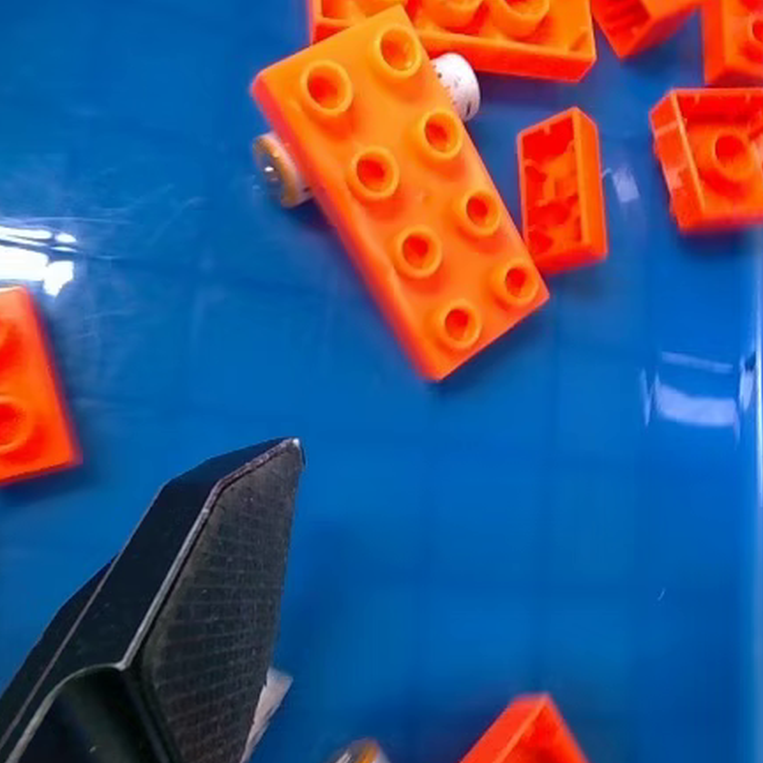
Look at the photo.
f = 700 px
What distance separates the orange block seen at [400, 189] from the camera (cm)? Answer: ~13.3 centimeters
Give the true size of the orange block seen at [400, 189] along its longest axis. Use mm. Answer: ~63 millimeters
